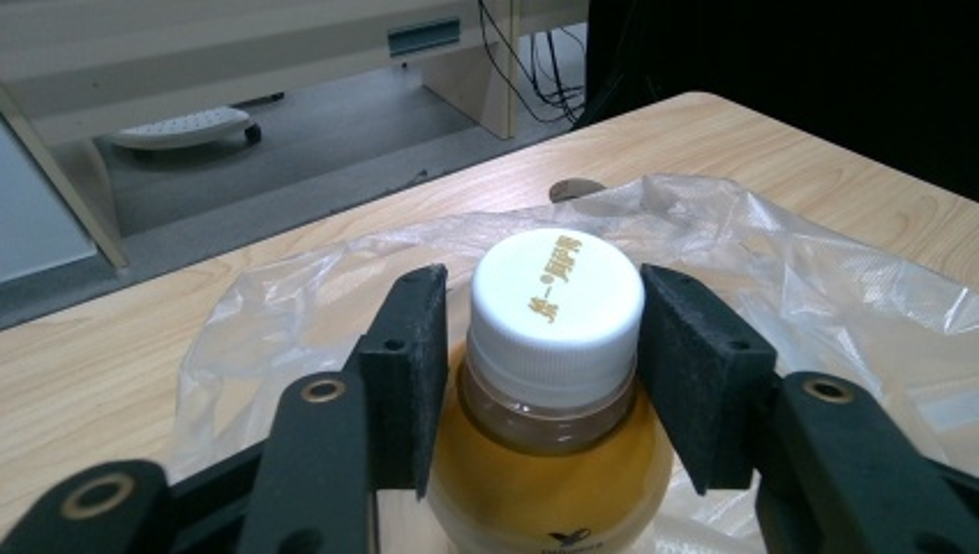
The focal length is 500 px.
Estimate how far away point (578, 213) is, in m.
0.247
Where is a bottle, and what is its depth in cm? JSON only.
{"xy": [552, 462], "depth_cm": 7.9}
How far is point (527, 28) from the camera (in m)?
1.510
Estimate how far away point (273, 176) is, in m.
1.542
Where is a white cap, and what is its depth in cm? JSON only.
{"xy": [559, 296], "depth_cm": 7.2}
